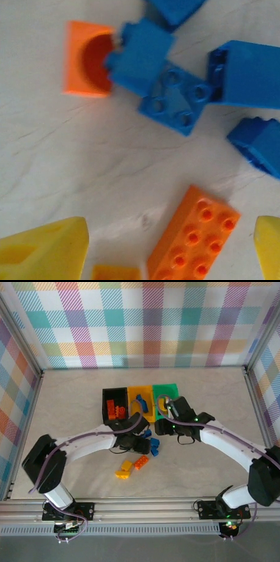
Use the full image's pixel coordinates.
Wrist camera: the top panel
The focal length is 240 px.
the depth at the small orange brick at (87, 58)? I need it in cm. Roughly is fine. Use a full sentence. Seen from the camera, the small orange brick at (87, 58) lies at a depth of 11 cm.
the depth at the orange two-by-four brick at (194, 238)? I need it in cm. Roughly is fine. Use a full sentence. Seen from the camera, the orange two-by-four brick at (194, 238) lies at a depth of 14 cm.
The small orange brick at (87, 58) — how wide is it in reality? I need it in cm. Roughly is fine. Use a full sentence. The width of the small orange brick at (87, 58) is 2 cm.
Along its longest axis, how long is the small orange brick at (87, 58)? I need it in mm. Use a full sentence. The estimated length of the small orange brick at (87, 58) is 32 mm.
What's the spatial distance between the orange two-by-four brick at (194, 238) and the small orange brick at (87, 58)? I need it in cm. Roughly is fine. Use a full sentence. The Euclidean distance from the orange two-by-four brick at (194, 238) to the small orange brick at (87, 58) measures 11 cm.
